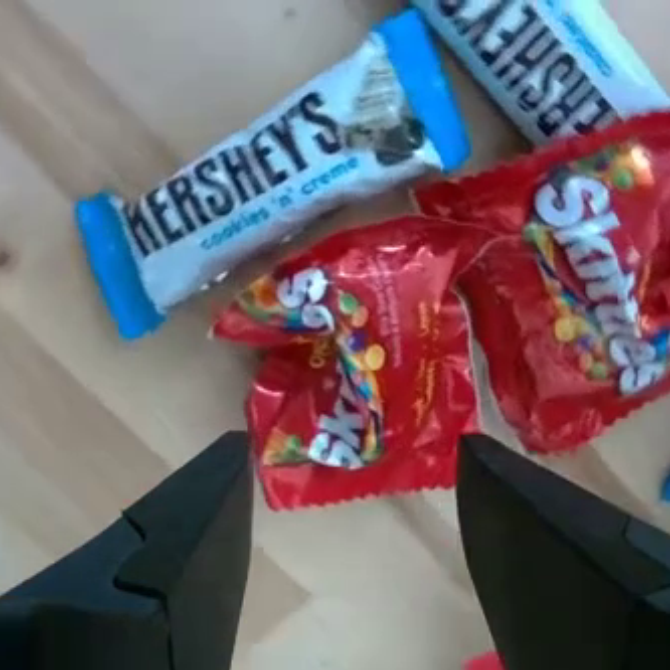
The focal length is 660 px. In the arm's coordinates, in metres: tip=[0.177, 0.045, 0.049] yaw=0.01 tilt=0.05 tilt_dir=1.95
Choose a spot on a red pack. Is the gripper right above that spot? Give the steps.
Red pack: at (363, 393)
Going straight down, the gripper lands at: (359, 388)
Error right in the image ≈ 0.001 m
Error up in the image ≈ -0.001 m
Image right, in the arm's axes = (cos(yaw), sin(yaw)) = (cos(0.01), sin(0.01)) = (1.000, 0.010)
Image up, in the arm's axes = (-sin(yaw), cos(yaw)) = (-0.010, 1.000)
Move = error right × image right + error up × image up = 0.001 × (1.000, 0.010) + (-0.001) × (-0.010, 1.000) = (0.001, -0.001) m
Goal = tip + move = (0.177, 0.045) + (0.001, -0.001) = (0.178, 0.044) m
Distance to move = √(0.001² + (-0.001)²) = 0.001 m
Lined up (within 0.02 m)? 0.001 < 0.02, so yes
